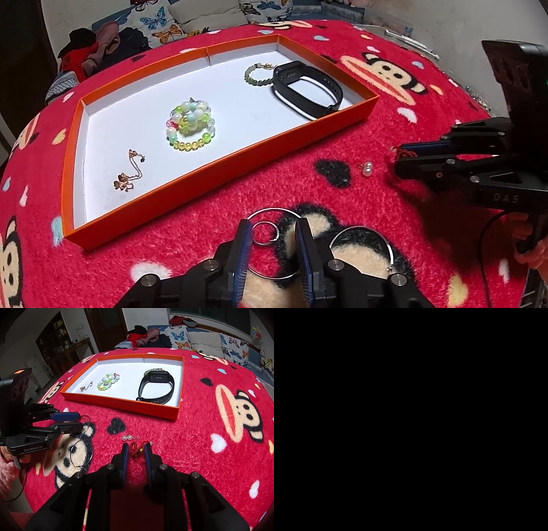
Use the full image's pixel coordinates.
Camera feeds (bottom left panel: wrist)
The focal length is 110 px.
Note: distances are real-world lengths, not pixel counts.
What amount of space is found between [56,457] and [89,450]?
0.081m

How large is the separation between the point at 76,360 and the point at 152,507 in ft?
11.022

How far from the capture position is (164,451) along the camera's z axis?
13.2 centimetres

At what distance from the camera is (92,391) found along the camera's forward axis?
24.0 centimetres

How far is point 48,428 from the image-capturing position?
0.373 ft

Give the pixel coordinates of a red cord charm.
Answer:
[134,448]

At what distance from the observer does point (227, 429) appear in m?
0.125

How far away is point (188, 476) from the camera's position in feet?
0.229

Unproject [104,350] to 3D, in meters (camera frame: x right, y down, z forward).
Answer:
(-0.795, -1.703, 2.080)

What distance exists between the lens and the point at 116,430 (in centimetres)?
16.3

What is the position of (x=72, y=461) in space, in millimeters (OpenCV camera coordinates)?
(-107, 69, 138)

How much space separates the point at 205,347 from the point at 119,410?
5.476ft

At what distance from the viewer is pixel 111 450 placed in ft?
0.469

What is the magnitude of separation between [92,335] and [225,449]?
280.4 cm

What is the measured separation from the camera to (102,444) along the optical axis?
15.0 centimetres

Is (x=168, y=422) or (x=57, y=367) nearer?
(x=168, y=422)

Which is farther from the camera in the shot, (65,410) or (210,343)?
(210,343)

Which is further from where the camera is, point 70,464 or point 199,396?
point 199,396
